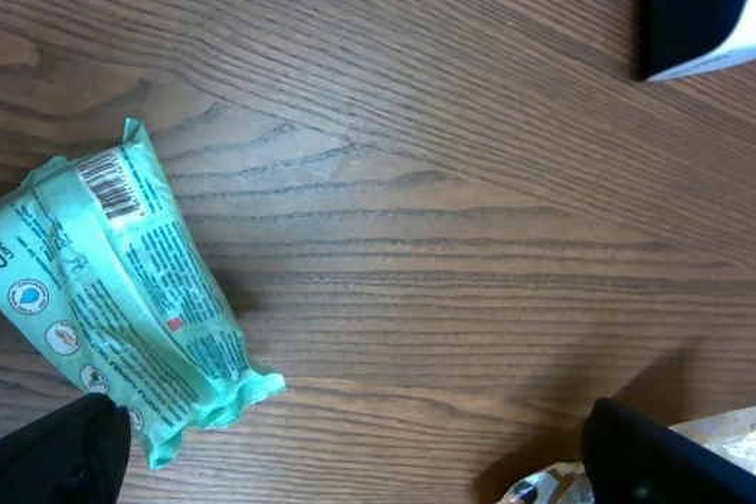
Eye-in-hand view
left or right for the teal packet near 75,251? Left
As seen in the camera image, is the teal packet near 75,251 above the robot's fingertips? Yes
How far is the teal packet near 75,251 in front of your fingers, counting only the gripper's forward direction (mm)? 78 millimeters
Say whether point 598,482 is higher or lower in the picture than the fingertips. Lower
